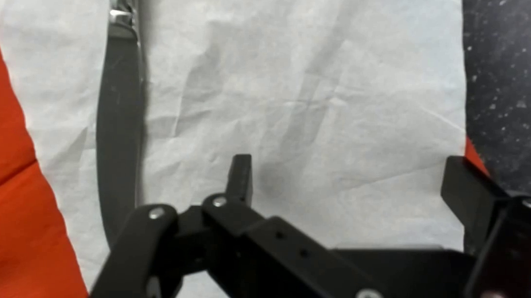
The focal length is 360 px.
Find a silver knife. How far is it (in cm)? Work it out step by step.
Location: (121, 92)
Endpoints: (98, 100), (144, 104)
Span in the image = sqrt((144 - 98)^2 + (104 - 100)^2) = 46 px
True span ≈ 2.2 cm
Distance = focal length * true span / span in the image = 360 * 2.2 / 46 = 17.2 cm
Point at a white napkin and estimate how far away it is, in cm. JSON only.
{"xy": [302, 47], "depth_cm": 15.5}
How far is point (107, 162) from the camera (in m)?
0.17
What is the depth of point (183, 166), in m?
0.17
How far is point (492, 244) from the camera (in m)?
0.09
